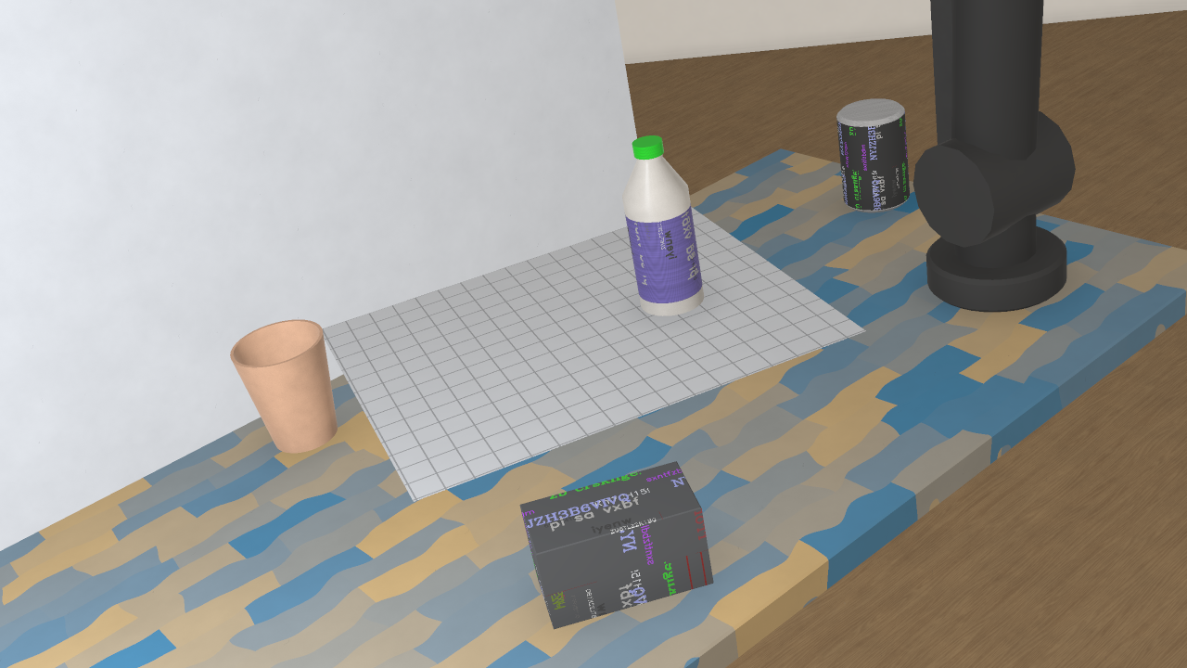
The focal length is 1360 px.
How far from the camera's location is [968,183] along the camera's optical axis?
4.088 feet

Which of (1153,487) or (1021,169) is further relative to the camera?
(1153,487)

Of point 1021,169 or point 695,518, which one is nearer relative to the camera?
point 695,518

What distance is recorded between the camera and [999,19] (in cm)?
117.3

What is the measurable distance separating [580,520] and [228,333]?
0.795m

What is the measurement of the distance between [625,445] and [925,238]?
0.456 metres

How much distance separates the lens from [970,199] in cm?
125.2

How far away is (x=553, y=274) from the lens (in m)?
1.529

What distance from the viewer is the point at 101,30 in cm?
145.6

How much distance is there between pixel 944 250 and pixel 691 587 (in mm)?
506

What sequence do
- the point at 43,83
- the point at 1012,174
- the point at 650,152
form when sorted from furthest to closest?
the point at 43,83, the point at 650,152, the point at 1012,174

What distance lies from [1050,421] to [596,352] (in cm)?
129.9

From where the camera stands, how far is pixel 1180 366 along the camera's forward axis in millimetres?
2457

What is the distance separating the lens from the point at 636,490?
102.2 cm

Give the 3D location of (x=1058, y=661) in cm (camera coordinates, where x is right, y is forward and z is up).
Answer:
(64.6, 188.8, -45.5)

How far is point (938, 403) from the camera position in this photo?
118.1cm

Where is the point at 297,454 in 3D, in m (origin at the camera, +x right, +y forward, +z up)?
(-0.280, 1.287, -0.114)
